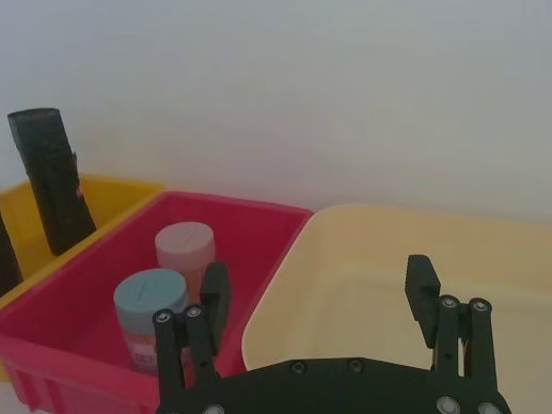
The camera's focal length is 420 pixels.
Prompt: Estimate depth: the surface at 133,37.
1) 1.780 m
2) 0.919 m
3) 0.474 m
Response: 3)

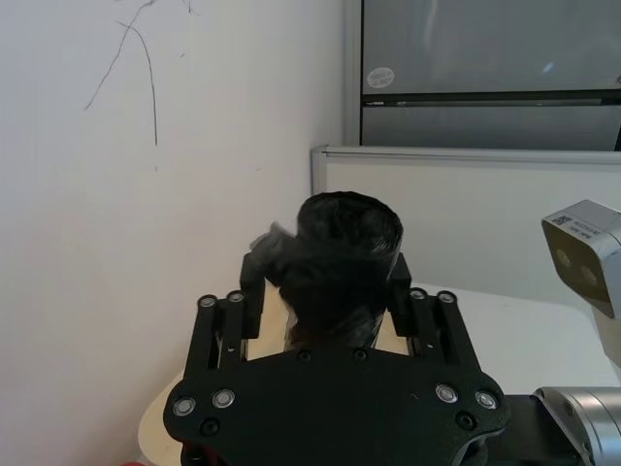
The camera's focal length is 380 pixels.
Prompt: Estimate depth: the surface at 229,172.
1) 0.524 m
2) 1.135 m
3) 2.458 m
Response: 1)

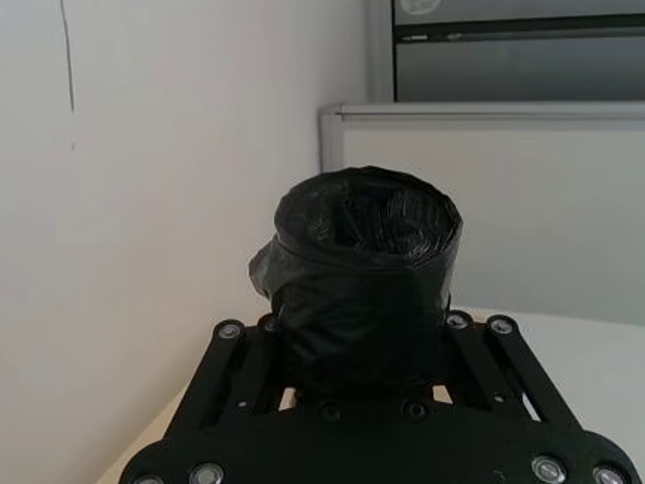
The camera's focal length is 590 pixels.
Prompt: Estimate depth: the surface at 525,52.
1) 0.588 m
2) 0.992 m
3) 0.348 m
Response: 2)

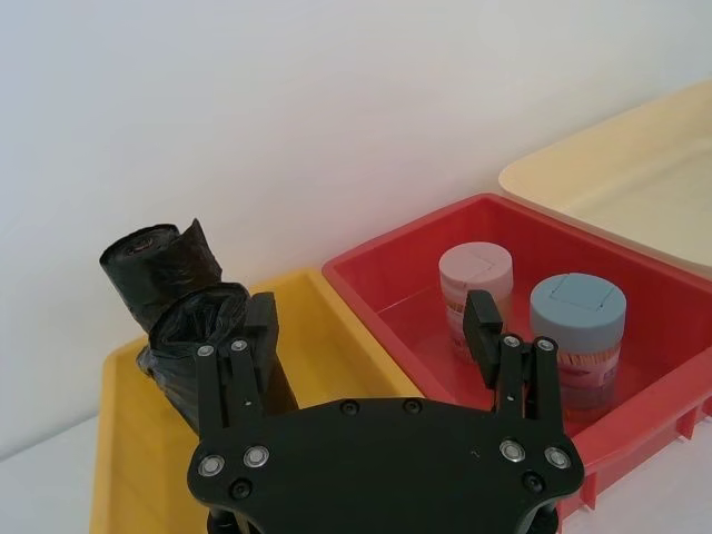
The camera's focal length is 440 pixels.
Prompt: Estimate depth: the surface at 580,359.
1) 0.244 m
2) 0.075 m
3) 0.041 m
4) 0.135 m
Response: 1)

